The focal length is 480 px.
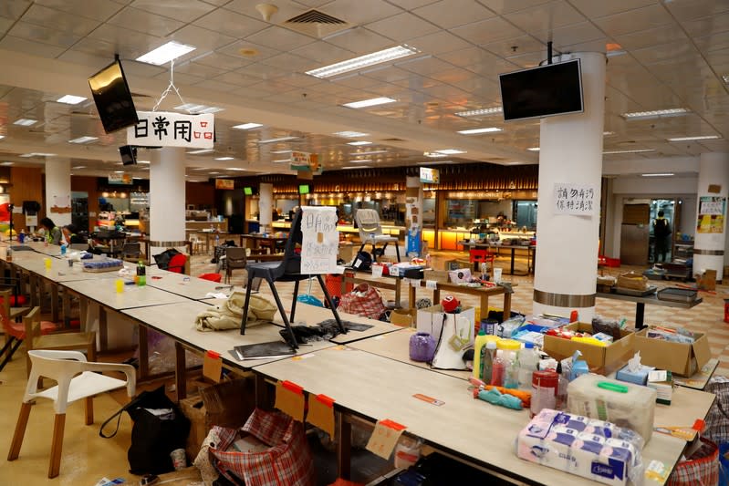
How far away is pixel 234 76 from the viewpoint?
6215mm

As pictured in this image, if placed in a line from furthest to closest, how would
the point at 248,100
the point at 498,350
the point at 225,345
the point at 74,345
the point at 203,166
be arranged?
the point at 203,166, the point at 248,100, the point at 74,345, the point at 225,345, the point at 498,350

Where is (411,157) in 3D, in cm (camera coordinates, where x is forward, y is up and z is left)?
(1580, 284, -154)

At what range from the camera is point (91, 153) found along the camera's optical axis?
1486 centimetres

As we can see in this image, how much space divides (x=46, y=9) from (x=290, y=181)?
20.3 m

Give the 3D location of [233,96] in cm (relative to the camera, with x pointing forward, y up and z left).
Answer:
(726, 223, 200)

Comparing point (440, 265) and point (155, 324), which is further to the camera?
point (440, 265)

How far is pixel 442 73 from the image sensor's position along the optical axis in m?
5.94

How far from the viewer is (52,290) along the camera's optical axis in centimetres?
666

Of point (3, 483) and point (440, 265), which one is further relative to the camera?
point (440, 265)

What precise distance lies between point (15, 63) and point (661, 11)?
6592 millimetres

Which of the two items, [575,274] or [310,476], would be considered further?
[575,274]

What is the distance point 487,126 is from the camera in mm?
9680

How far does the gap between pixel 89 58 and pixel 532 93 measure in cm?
500

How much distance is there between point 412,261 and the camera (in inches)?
283

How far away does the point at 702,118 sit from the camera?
8.20 m

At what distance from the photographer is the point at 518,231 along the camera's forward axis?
17.8 metres

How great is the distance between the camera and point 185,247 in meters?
12.9

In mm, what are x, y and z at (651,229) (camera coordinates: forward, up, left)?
(16281, 467, -9807)

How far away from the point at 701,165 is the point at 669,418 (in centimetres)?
1305

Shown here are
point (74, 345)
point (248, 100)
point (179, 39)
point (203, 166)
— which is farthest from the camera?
point (203, 166)

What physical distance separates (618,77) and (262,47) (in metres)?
4.32

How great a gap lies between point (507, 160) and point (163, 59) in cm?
1114
